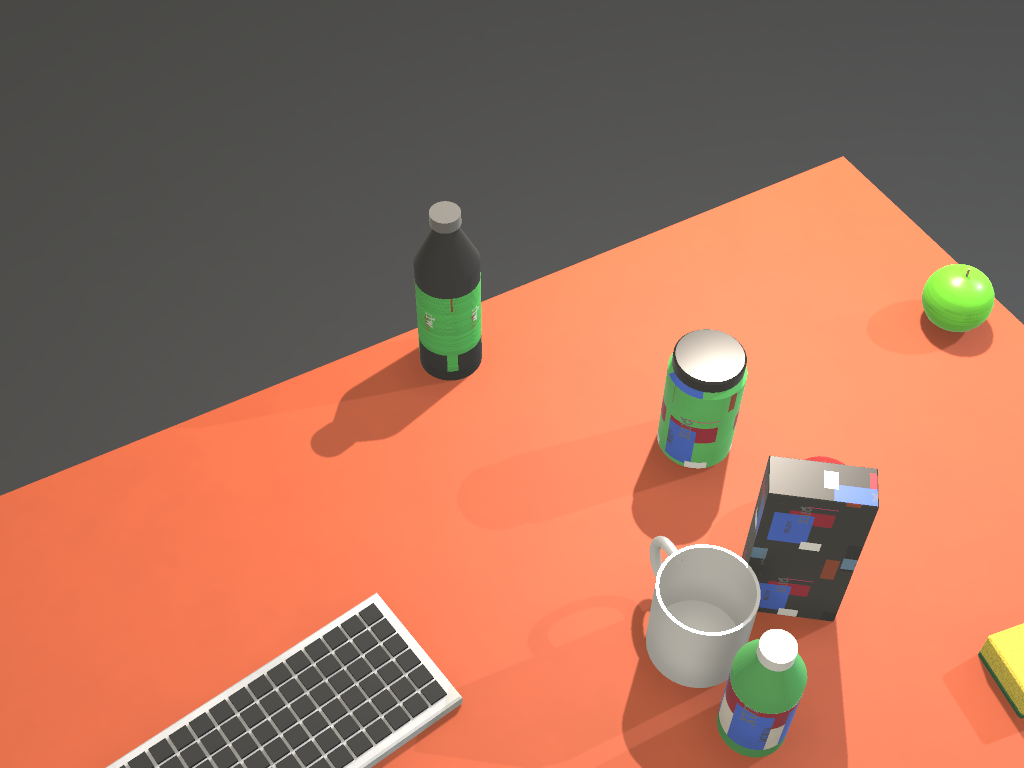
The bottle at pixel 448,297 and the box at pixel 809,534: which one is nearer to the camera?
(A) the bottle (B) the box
B
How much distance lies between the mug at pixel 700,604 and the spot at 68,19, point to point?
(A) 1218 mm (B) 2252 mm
B
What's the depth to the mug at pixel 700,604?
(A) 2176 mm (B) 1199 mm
B
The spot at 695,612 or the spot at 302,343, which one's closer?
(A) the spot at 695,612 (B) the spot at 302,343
A
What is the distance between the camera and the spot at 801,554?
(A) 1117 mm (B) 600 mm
A
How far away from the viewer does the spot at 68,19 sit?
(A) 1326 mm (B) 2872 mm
B
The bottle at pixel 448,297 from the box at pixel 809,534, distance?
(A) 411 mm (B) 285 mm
A
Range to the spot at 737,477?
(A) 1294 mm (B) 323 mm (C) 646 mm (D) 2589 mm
A
